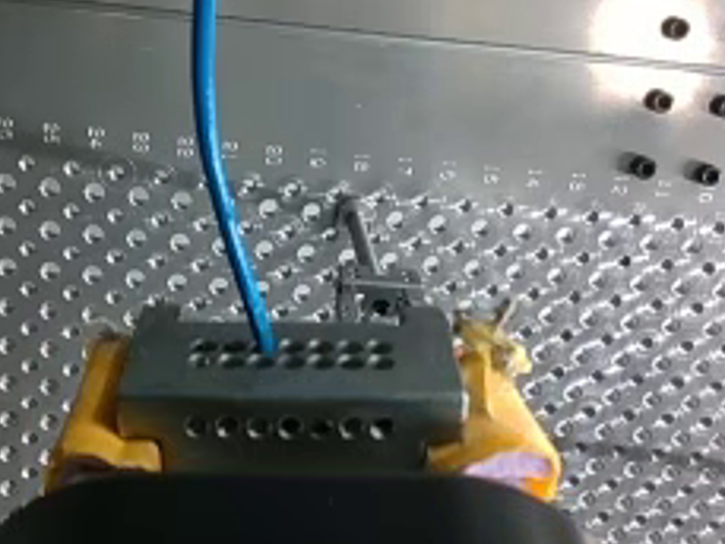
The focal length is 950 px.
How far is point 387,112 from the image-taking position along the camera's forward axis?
44.8cm

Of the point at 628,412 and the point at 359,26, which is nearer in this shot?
the point at 359,26

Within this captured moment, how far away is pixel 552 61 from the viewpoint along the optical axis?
0.446m

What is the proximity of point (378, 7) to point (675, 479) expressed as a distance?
0.291 metres

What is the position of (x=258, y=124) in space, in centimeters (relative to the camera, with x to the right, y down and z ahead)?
(-4.9, -6.8, 44.6)

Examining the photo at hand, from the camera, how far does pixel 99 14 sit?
426 millimetres

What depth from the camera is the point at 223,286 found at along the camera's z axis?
18.52 inches

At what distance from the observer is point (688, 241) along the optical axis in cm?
47.9

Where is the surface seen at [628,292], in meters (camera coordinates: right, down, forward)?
(0.131, 0.011, 0.483)

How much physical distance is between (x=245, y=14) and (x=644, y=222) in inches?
8.37

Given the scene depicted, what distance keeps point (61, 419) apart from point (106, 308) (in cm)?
6.7

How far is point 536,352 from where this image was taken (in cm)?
49.1

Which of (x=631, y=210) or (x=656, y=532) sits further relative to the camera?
(x=656, y=532)

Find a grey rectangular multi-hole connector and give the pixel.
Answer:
(286,381)

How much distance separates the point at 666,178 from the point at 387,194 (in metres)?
0.131

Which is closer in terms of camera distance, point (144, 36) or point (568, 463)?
point (144, 36)

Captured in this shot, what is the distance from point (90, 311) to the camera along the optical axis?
1.539 feet

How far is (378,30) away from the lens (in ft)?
1.432
